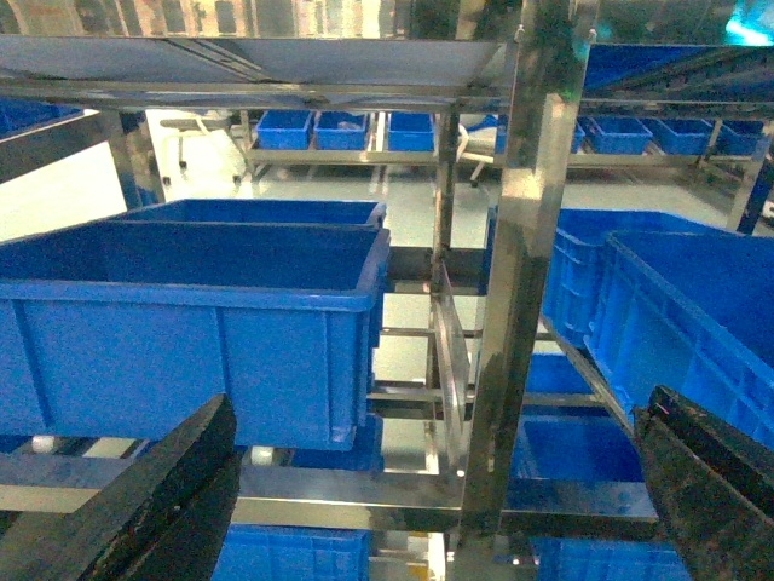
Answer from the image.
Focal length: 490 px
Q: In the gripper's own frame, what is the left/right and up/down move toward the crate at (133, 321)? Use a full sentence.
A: To center the crate at (133, 321) on the tool axis, the gripper moves 0.248 metres left and 0.174 metres down.
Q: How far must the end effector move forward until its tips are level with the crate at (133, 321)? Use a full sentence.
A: Ignoring sideways offset, the crate at (133, 321) is ahead of the fingertips along the gripper's pointing direction by 0.303 metres.
